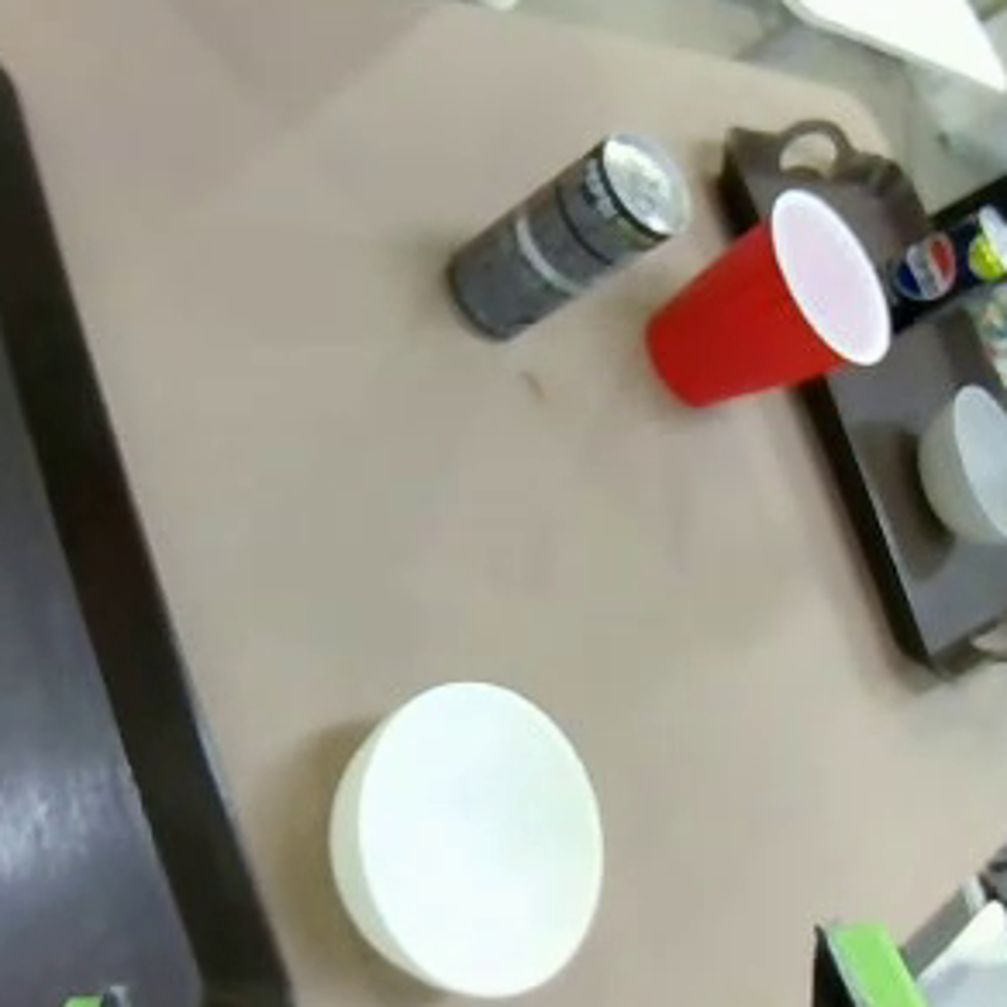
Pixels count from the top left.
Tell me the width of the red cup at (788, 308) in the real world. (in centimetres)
8.0

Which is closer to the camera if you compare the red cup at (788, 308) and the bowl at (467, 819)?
bowl

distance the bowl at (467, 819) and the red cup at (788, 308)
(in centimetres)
30.7

